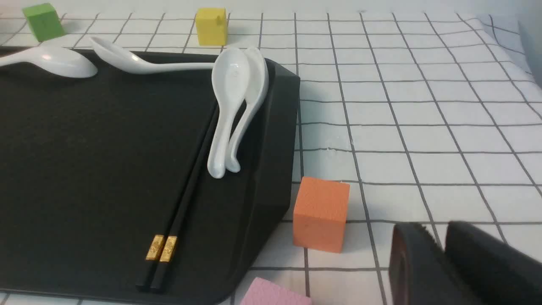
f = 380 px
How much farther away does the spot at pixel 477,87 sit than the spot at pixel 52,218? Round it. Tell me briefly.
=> Approximately 6 inches.
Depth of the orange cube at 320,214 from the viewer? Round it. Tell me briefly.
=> Maybe 10 inches.
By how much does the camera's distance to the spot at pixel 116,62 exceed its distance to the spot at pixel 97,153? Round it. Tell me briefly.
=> Estimated 3 inches.
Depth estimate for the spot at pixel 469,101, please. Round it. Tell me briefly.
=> 16 inches, roughly.
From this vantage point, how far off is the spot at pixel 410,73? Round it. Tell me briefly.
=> Roughly 18 inches from the viewpoint.
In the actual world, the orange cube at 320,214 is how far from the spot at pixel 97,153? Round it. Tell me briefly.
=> Best guess: 8 inches.
